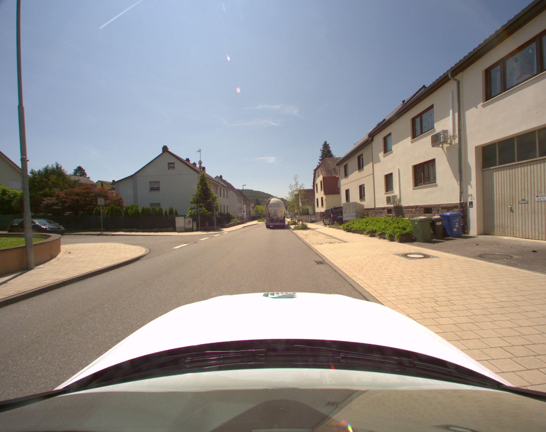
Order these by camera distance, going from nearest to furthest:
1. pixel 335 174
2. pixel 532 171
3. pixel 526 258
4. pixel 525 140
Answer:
1. pixel 526 258
2. pixel 532 171
3. pixel 525 140
4. pixel 335 174

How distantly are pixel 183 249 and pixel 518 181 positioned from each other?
13634 mm

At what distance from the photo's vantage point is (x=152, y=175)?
27824 millimetres

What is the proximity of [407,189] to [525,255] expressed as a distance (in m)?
8.24

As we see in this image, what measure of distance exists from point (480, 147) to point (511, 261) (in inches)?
233

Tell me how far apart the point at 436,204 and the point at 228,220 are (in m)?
30.3

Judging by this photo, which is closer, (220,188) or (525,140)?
(525,140)

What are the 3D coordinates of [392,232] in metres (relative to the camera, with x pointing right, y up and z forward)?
(5.59, -0.83, 9.92)

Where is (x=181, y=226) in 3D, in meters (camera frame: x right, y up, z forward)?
(-9.56, -1.13, 20.37)

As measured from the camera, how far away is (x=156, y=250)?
9.59 metres

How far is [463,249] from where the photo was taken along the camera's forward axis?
22.4 feet

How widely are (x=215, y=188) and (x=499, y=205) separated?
3328 cm

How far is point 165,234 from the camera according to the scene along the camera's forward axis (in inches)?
730

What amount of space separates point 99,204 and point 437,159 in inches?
1033

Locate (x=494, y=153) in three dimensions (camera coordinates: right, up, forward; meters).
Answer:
(8.75, 2.42, 8.20)

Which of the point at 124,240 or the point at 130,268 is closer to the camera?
the point at 130,268

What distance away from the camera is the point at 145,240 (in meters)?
13.9

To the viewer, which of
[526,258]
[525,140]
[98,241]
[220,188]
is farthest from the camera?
[220,188]

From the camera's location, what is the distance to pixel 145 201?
27.9m

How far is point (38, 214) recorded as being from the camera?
21.8 meters

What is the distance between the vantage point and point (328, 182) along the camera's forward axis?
33067 mm

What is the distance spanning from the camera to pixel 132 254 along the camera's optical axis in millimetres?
8397

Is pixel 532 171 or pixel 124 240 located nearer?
pixel 532 171
